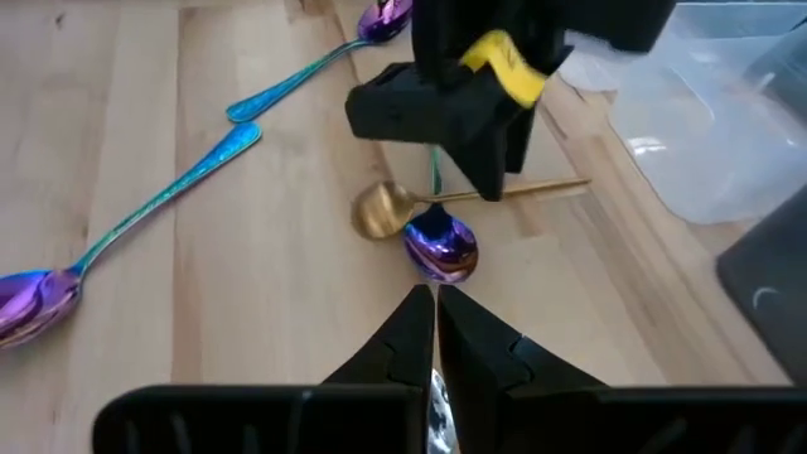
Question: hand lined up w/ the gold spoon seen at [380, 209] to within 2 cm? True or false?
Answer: False.

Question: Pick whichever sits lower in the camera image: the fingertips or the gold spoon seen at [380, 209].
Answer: The fingertips.

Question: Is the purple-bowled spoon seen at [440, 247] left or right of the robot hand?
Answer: Right.

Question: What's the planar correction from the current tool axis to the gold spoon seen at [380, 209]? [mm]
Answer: Left 24 mm, down 25 mm.

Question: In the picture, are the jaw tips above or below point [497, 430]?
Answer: Above.

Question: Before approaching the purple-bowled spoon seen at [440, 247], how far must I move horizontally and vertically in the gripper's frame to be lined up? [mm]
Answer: Right 11 mm, down 34 mm.

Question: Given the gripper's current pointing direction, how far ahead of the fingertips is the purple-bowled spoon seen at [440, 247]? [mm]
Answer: 115 mm.

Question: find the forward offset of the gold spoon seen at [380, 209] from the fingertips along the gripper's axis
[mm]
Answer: 155 mm.

